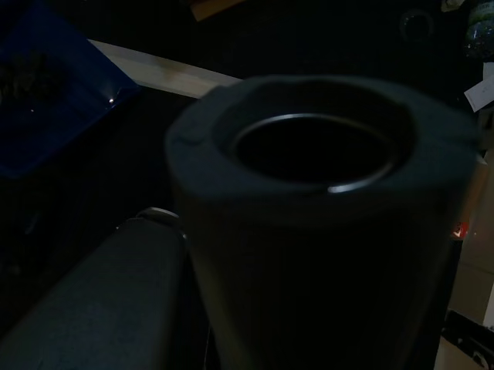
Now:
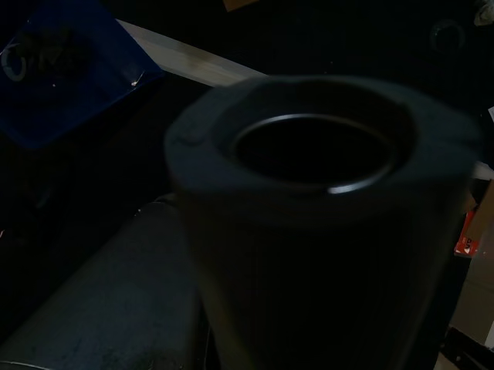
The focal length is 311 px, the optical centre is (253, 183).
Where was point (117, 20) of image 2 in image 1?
[89, 40]
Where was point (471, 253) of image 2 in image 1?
[462, 236]
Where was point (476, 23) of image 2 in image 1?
[443, 9]
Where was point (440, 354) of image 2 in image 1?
[441, 337]
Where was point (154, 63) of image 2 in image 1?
[130, 79]
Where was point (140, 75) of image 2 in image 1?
[117, 92]
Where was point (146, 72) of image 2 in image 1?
[122, 88]
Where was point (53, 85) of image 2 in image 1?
[31, 110]
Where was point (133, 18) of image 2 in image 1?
[104, 36]
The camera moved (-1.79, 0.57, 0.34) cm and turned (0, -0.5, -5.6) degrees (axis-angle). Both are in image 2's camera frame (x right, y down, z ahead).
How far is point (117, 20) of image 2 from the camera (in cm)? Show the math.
Match in image 1: (89, 40)
Lens distortion: too large to triangulate
Estimated depth ≈ 44.2 cm
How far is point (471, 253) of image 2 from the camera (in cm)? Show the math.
Match in image 1: (462, 236)
Lens distortion: small
Corrected for the turn = (462, 236) rotated by (0, 0.5, 5.6) degrees = (460, 257)
Parallax in x = 460 - 471 = -11 px
Pixels from centre = 460 - 253 = 207 px
Depth = (focal length * move right - pixels from centre * move ahead) / parallax = (311 * (-1.79) - 207 * 0.34) / (-11) = (-556.69 - 70.38) / (-11) = -627.07 / (-11) = 57.0 cm
